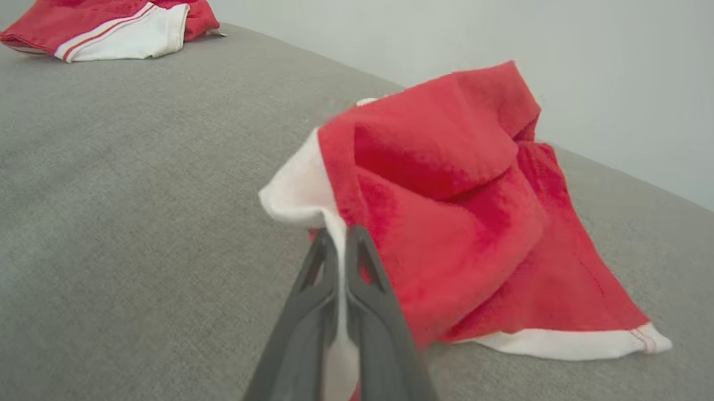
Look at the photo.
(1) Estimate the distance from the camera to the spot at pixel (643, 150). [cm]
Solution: It's 48.2 cm away.
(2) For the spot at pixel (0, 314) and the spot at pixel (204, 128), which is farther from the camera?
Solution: The spot at pixel (204, 128) lies farther out.
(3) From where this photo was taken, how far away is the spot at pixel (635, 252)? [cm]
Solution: The camera is 25.0 cm from the spot at pixel (635, 252).
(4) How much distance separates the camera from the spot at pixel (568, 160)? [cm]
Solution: 36.3 cm.
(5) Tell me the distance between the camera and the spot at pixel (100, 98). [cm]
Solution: Close to 35.8 cm.
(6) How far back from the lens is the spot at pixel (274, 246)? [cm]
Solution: I'd estimate 22.6 cm.
